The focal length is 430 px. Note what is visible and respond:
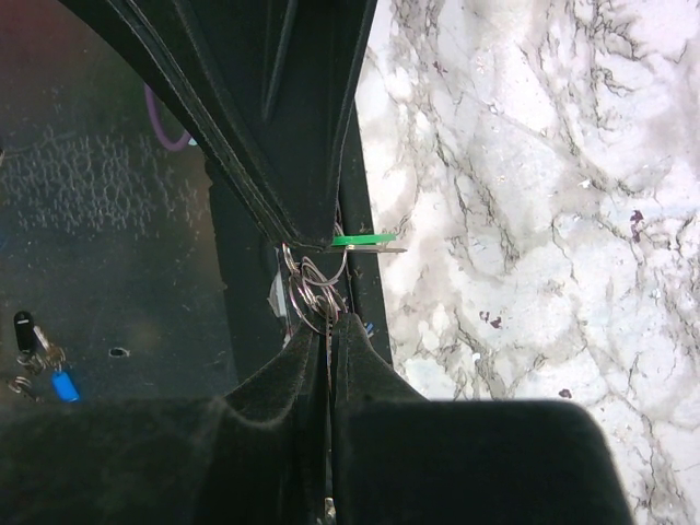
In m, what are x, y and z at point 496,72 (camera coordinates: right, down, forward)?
(0.118, -0.160, 0.352)

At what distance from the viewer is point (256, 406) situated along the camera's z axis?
0.231 feet

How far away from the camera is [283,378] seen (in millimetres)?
86

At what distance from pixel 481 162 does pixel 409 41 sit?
123 mm

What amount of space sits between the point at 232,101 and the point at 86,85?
45.8 centimetres

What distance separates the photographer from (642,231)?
0.332 m

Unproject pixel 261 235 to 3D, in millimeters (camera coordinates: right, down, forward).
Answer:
(-86, -28, 406)

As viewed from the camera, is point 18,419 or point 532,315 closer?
point 18,419

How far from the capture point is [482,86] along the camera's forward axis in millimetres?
355

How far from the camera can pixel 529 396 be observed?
0.357m

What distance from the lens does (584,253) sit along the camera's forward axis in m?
0.342

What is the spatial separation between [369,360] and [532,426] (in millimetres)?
66

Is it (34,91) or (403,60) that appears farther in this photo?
(34,91)

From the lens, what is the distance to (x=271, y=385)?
8.3 cm

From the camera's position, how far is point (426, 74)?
0.366 m

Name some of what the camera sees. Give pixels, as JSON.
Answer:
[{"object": "keyring", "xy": [306, 293]}, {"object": "mint green key", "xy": [363, 240]}]

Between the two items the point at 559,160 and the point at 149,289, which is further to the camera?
the point at 149,289

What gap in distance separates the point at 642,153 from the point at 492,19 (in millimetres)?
161
